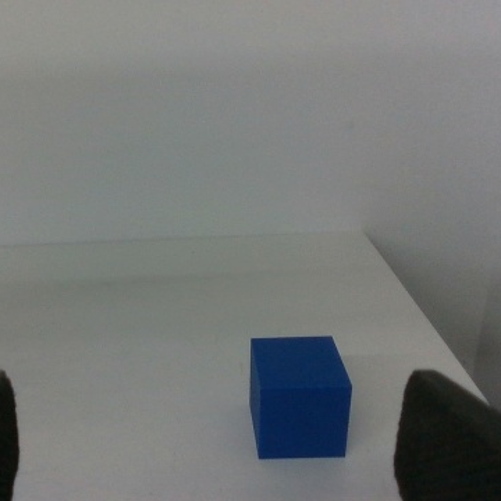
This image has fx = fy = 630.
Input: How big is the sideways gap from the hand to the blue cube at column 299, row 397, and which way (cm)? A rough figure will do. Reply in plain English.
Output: Maybe 6 centimetres right.
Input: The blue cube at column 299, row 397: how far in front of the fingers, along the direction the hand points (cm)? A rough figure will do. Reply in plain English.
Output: Estimated 19 centimetres.
